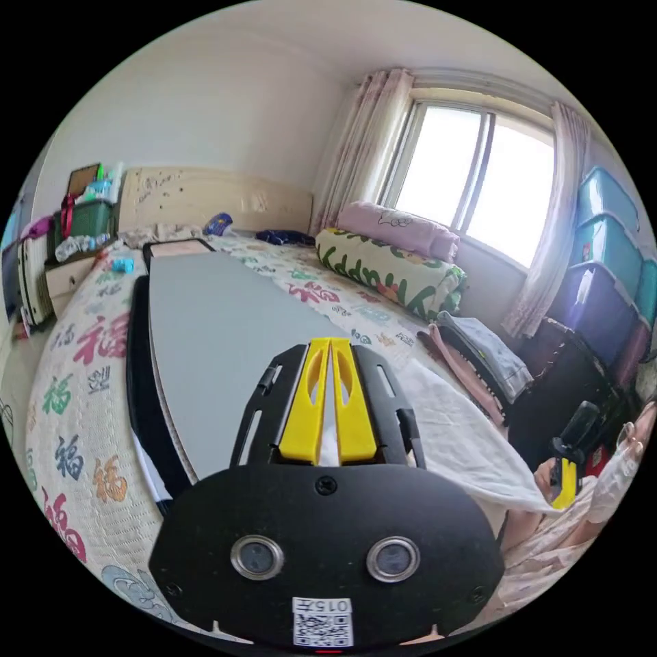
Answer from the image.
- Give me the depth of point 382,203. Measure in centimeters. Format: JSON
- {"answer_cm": 273}
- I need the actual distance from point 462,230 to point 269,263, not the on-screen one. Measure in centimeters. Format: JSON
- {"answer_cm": 259}
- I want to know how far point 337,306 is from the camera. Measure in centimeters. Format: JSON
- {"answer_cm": 123}
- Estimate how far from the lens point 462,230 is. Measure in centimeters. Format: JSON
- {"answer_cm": 211}
